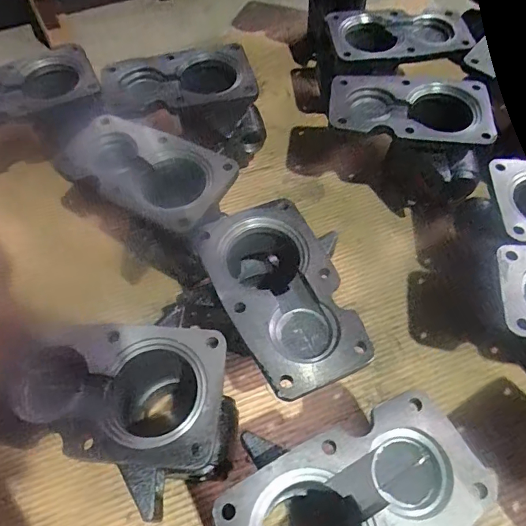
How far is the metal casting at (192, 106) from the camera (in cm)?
62.0
